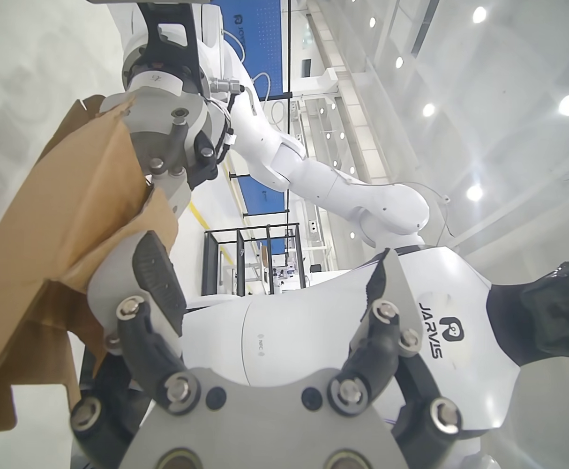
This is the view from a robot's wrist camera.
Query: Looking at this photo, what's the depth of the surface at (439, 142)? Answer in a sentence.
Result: I'd say 165.4 inches.
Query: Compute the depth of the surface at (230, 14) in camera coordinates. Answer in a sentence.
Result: It's roughly 83.0 inches from the lens.
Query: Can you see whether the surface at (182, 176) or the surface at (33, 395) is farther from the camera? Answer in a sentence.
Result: My answer is the surface at (33, 395).
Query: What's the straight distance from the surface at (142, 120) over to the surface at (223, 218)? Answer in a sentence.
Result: My estimate is 136.2 inches.
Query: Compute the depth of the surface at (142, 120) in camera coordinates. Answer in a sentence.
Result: The surface at (142, 120) sits about 5.3 inches away.
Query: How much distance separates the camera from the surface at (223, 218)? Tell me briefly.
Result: Around 137.0 inches.
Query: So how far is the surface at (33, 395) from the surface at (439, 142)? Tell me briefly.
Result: roughly 212.1 inches
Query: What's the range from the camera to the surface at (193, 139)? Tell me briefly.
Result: Close to 5.6 inches.
